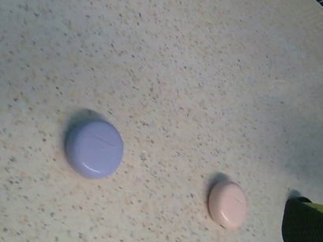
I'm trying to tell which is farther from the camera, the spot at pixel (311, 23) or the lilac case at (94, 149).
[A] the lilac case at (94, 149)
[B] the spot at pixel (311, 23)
B

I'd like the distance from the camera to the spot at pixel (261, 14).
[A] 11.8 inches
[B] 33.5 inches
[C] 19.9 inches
C

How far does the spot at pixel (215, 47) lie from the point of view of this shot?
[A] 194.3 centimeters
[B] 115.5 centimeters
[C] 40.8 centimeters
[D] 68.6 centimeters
C

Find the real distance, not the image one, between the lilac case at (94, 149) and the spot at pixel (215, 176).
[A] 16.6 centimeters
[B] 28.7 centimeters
A

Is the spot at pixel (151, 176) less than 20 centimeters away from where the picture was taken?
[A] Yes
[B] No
B

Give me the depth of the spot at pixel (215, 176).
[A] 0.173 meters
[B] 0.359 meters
B

